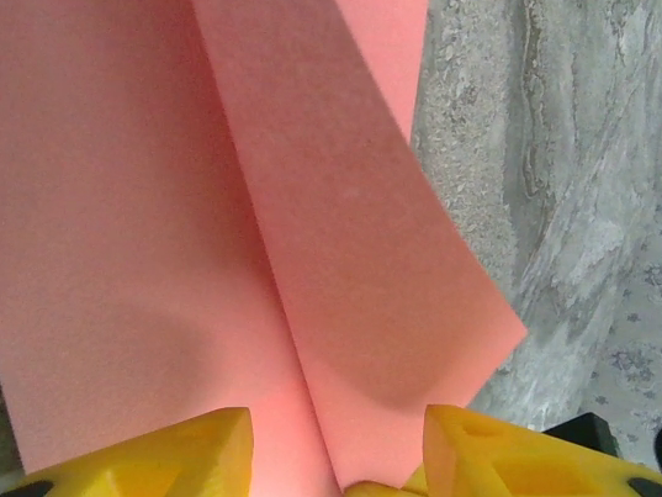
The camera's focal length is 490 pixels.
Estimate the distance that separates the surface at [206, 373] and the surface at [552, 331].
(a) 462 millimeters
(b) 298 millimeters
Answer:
b
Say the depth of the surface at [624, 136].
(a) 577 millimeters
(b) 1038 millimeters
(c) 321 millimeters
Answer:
c
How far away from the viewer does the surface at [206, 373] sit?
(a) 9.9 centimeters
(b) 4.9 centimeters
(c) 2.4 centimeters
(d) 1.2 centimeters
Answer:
a
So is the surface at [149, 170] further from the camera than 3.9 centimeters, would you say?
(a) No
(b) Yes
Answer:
b
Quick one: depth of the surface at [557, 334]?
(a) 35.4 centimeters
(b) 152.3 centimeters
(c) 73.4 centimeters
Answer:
a
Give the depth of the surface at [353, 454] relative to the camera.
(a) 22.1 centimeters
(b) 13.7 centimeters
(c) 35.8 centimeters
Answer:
b
